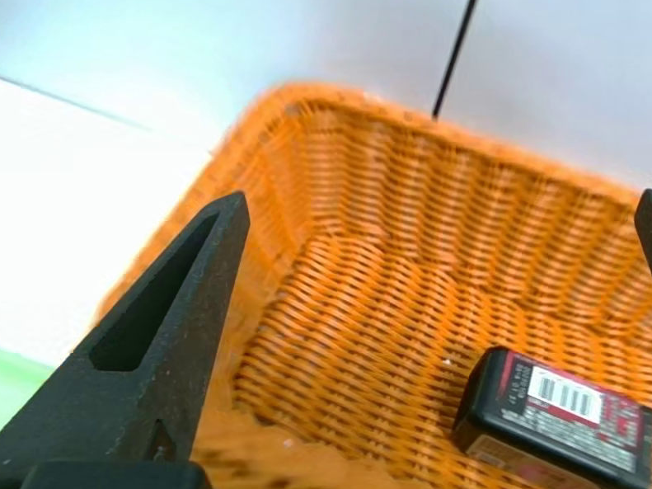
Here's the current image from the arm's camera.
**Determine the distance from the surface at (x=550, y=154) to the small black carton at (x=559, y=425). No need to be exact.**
around 14 cm

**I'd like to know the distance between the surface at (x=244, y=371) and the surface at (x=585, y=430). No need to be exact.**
around 16 cm

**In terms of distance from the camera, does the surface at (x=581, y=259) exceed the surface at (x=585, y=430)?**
yes

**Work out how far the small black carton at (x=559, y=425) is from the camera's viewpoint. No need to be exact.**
around 22 cm

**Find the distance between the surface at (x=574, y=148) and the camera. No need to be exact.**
around 27 cm

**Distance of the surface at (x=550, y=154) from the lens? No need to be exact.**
around 27 cm

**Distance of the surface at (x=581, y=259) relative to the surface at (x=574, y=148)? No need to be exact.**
around 6 cm

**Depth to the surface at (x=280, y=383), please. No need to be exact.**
around 28 cm

